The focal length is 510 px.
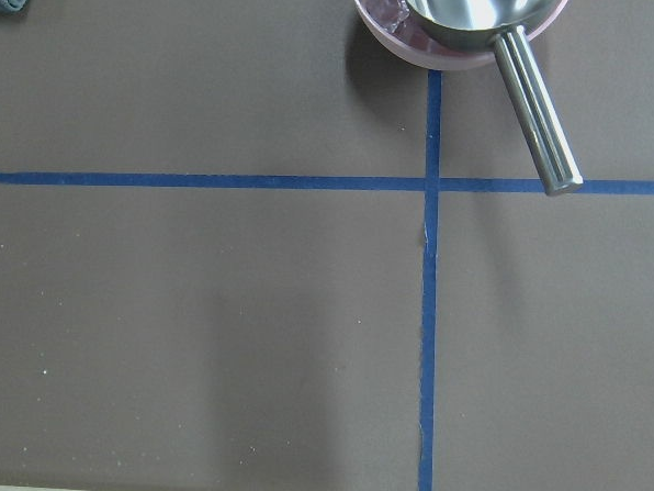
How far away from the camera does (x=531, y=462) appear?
36.3 centimetres

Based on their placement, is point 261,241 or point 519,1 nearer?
point 519,1

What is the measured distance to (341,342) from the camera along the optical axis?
0.38 meters

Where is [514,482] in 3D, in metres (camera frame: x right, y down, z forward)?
(0.134, 0.170, 0.363)

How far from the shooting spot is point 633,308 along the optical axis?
36.2 cm

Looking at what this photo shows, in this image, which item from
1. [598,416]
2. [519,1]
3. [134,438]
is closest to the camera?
[519,1]

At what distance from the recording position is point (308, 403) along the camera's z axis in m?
0.38

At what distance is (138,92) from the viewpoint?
398 mm

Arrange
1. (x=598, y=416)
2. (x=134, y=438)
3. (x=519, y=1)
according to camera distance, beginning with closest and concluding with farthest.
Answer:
(x=519, y=1), (x=598, y=416), (x=134, y=438)

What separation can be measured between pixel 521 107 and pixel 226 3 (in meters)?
0.25

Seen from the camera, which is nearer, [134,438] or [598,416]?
[598,416]

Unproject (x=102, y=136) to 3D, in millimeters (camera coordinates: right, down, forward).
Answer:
(-177, -86, 399)

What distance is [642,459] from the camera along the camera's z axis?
14.05 inches

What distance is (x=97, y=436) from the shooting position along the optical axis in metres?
0.39

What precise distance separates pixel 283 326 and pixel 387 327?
0.256 ft

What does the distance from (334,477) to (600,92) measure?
343 mm

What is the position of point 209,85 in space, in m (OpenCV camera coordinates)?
(-0.092, -0.124, 0.394)

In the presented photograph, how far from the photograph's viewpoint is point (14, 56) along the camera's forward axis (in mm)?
408

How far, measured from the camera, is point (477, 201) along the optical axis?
1.226ft

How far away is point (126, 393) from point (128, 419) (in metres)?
0.02

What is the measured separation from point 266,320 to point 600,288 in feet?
0.80

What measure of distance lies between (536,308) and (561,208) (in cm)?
7.5

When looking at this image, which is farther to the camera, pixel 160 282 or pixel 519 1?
pixel 160 282
